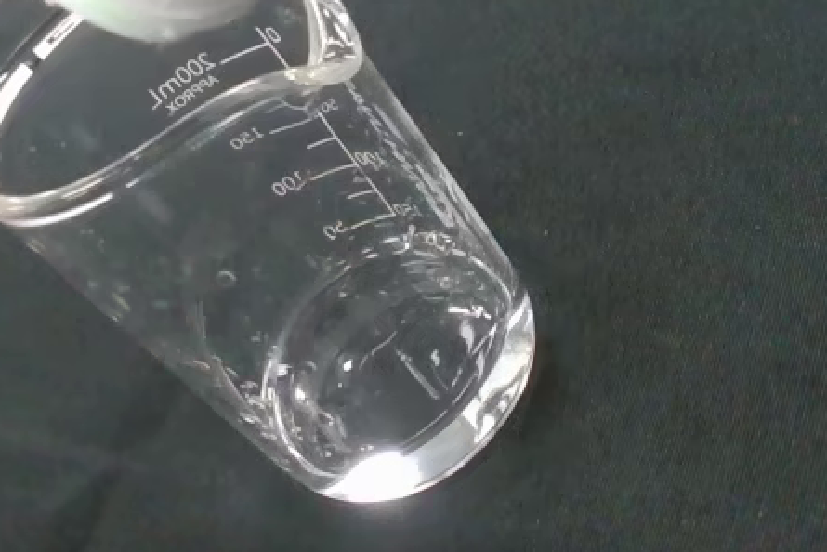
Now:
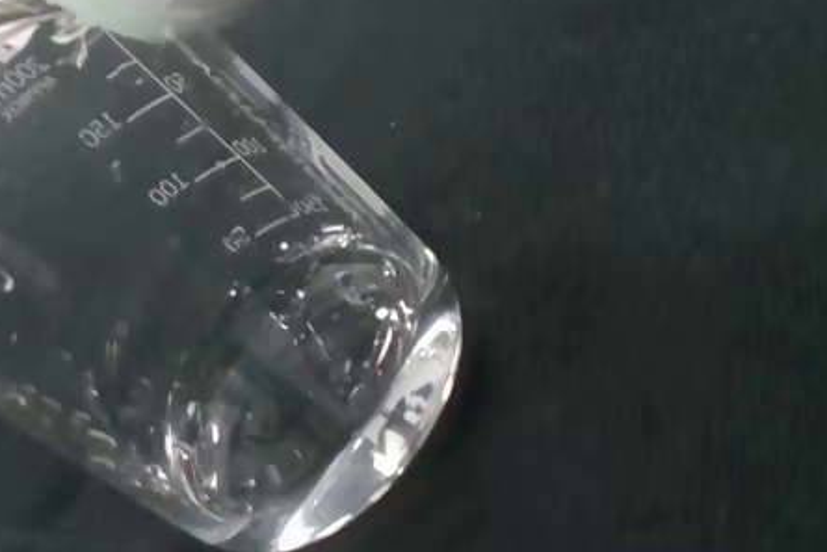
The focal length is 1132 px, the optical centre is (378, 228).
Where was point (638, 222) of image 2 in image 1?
[691, 263]
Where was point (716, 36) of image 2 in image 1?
[763, 110]
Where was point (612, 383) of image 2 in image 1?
[668, 397]
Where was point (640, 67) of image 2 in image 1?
[694, 125]
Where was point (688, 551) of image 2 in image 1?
[731, 538]
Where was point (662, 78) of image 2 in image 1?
[714, 139]
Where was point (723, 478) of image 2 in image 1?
[761, 485]
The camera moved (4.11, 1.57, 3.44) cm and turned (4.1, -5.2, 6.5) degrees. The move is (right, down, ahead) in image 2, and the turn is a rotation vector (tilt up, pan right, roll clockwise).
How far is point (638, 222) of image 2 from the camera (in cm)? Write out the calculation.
In image 1: (691, 263)
Lens distortion: small
Without the rotation = (691, 263) rotated by (-4.1, 5.2, -6.5) degrees = (813, 304)
Disparity in x = 813 - 638 = 175 px
Pixels from centre = 813 - 378 = 435 px
Depth = (focal length × move right - pixels from centre × move ahead) / disparity = (1132 × 4.11 - 435 × 3.44) / 175 = (4652.52 - 1496.4) / 175 = 3156.12 / 175 = 18.0 cm
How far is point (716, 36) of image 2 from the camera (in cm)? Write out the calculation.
In image 1: (763, 110)
Lens distortion: small
Without the rotation = (763, 110) rotated by (-4.1, 5.2, -6.5) degrees = (867, 139)
Disparity in x = 867 - 716 = 151 px
Pixels from centre = 867 - 378 = 489 px
Depth = (focal length × move right - pixels from centre × move ahead) / disparity = (1132 × 4.11 - 489 × 3.44) / 151 = (4652.52 - 1682.16) / 151 = 2970.36 / 151 = 19.7 cm
